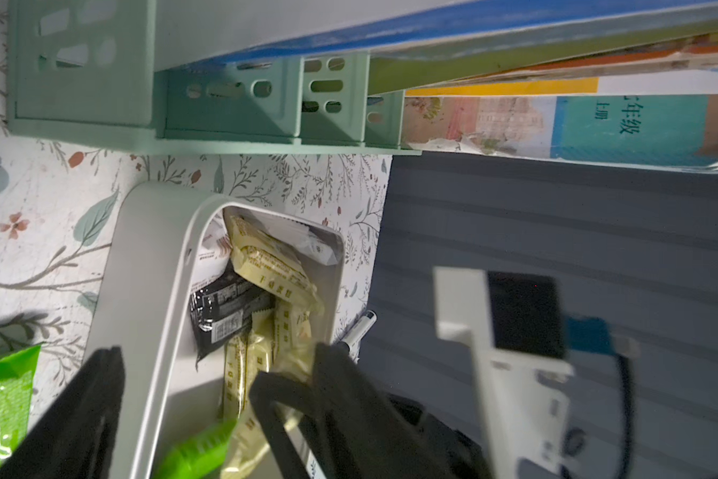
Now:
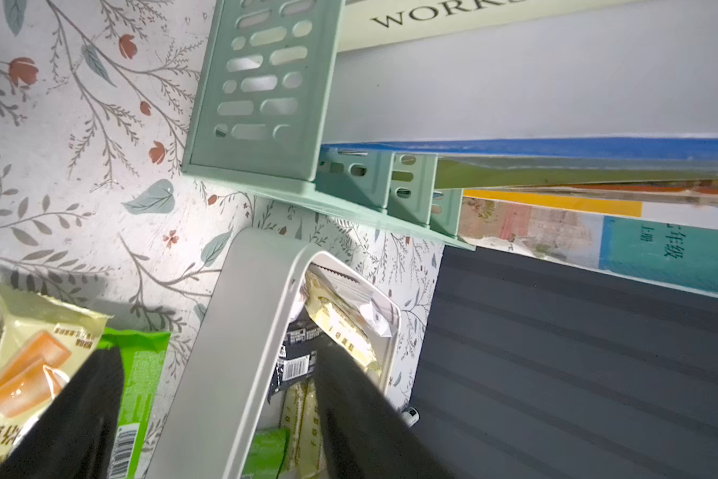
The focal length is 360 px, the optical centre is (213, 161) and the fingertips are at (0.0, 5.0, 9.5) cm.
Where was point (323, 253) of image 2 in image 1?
[231, 204]
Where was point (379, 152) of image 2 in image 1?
[283, 59]
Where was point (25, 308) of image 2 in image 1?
out of view
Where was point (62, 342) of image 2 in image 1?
out of view
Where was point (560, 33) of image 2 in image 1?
out of view
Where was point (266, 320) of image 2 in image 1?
[162, 304]
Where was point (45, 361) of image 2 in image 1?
out of view
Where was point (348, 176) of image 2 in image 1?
[250, 99]
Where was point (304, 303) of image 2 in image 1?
[228, 256]
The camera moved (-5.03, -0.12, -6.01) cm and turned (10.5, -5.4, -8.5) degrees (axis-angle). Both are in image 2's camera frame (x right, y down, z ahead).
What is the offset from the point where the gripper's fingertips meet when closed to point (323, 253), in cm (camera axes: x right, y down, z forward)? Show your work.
Same point in image 1: (231, 204)
Lens distortion: small
Corrected for the turn = (231, 204) rotated by (-10.5, 5.4, 8.5) degrees = (255, 279)
Disparity in x = 255 - 323 = -68 px
Pixels from centre = 255 - 213 = 42 px
Depth = (focal length * move right - pixels from centre * move ahead) / disparity = (360 * (-5.03) - 42 * (-6.01)) / (-68) = (-1810.8 - (-252.42)) / (-68) = -1558.38 / (-68) = 22.9 cm
Right of the camera ~ 7.0 cm
Down from the camera ~ 5.5 cm
From the fingertips = (right, down, depth) - fingertips = (7.0, 5.5, 22.9) - (0.0, 5.0, 9.5) = (7.0, 0.5, 13.4) cm
Between the fingers? no
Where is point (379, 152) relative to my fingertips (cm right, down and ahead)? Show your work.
Same point in image 1: (283, 59)
Lens distortion: small
Corrected for the turn = (283, 59) rotated by (-10.5, 5.4, 8.5) degrees = (326, 139)
Disparity in x = 326 - 379 = -53 px
Pixels from centre = 326 - 213 = 113 px
Depth = (focal length * move right - pixels from centre * move ahead) / disparity = (360 * (-5.03) - 113 * (-6.01)) / (-53) = (-1810.8 - (-679.13)) / (-53) = -1131.67 / (-53) = 21.4 cm
Right of the camera = (x - centre x) * depth / focal length = (379 - 213) * 21.4 / 360 = 9.9 cm
Down from the camera = (y - centre y) * depth / focal length = (152 - 161) * 21.4 / 360 = -0.5 cm
From the fingertips = (right, down, depth) - fingertips = (9.9, -0.5, 21.4) - (0.0, 5.0, 9.5) = (9.9, -5.5, 11.9) cm
Between the fingers? no
